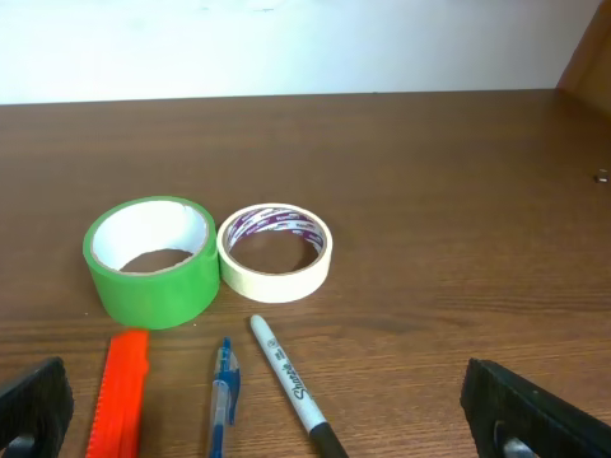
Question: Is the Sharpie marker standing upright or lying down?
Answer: The Sharpie marker is lying down on the table.

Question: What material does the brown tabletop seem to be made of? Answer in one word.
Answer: Wood

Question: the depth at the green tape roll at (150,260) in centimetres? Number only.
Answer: 32.5

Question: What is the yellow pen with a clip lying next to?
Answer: The pen is blue, not yellow; it lies between a red object and a marker.

